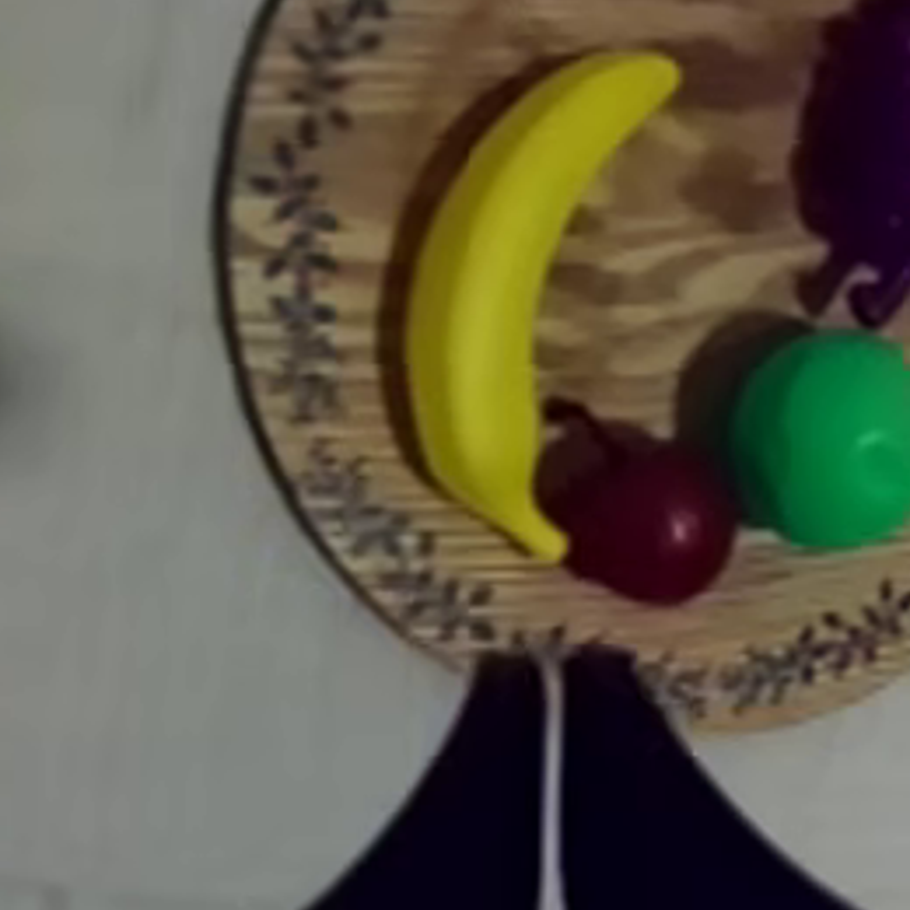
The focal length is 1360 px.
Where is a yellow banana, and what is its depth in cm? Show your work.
Pixel: (530, 173)
Opposite edges: (467, 505), (574, 63)
Apparent size = √((574 - 467)² + (505 - 63)²) = 455 px
Real size ≈ 13.6 cm
Depth = focal length × real size / apparent size = 1360 × 13.6 / 455 = 40.7 cm
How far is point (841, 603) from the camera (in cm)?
46.1
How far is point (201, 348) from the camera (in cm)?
39.0
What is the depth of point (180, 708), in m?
0.387
